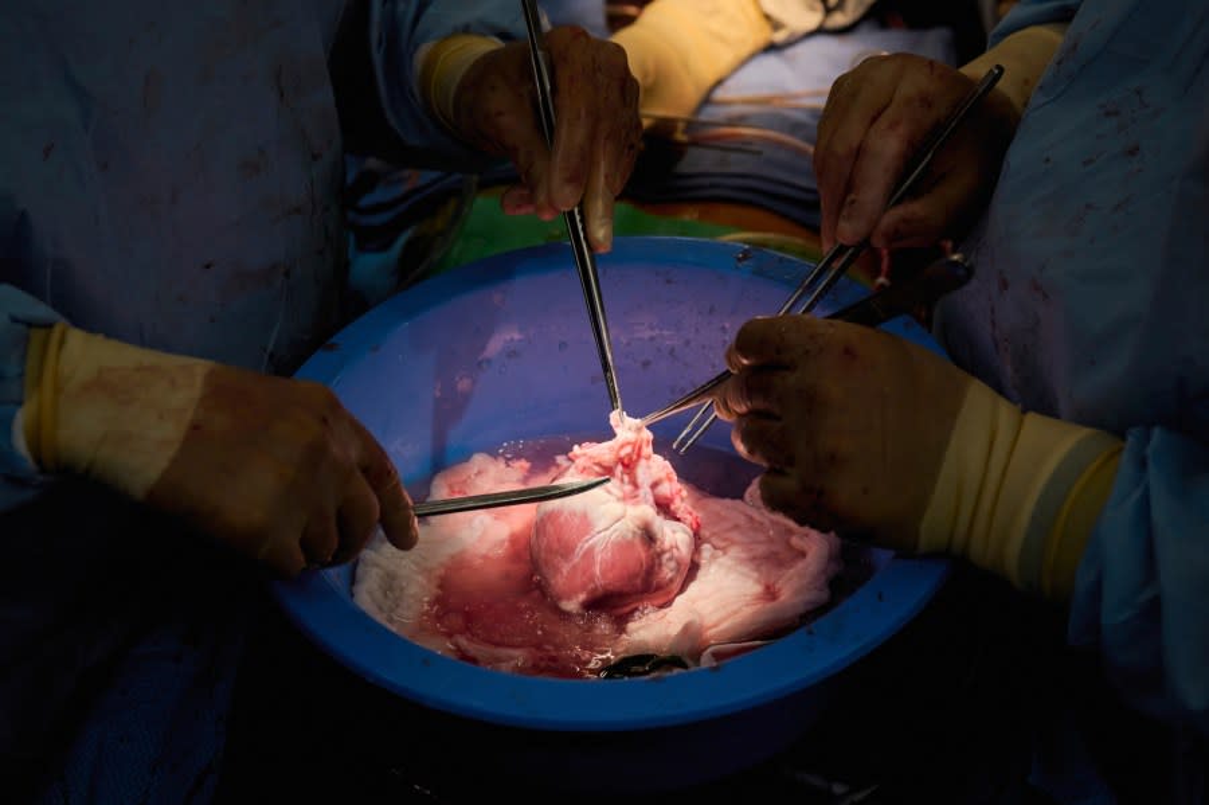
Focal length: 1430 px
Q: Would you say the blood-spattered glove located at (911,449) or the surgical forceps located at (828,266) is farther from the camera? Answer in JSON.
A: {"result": "surgical forceps"}
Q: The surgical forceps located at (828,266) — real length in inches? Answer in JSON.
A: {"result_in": 10.8}
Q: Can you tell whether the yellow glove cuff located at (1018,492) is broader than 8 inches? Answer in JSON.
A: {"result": false}
